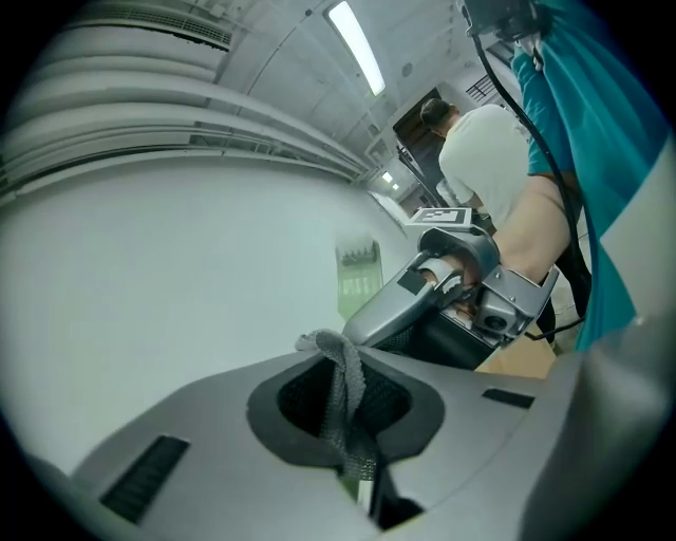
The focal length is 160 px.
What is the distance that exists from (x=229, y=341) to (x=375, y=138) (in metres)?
3.036

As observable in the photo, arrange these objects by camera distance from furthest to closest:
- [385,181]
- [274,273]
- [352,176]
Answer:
[385,181] > [352,176] > [274,273]

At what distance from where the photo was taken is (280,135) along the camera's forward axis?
1.035 meters

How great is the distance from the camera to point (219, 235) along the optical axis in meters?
0.638

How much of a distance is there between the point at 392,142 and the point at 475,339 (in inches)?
142.87

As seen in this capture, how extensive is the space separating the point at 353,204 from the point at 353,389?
2.233 m

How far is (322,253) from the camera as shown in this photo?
107.6 cm

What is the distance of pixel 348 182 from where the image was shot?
268.7cm

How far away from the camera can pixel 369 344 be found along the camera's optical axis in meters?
0.107

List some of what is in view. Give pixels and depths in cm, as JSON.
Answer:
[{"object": "grey cloth", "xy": [344, 387], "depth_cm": 8.2}]

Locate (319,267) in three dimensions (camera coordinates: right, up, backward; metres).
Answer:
(-0.102, 0.007, -0.972)

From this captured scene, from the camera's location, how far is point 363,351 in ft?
0.298

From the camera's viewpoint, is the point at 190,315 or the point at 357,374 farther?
the point at 190,315

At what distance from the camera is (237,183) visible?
0.893m

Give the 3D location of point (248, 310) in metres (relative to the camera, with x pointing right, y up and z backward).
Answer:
(-0.340, -0.161, -0.566)

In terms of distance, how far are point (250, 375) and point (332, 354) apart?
0.047 metres

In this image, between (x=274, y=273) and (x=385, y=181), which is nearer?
(x=274, y=273)

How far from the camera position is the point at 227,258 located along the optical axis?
0.613 meters
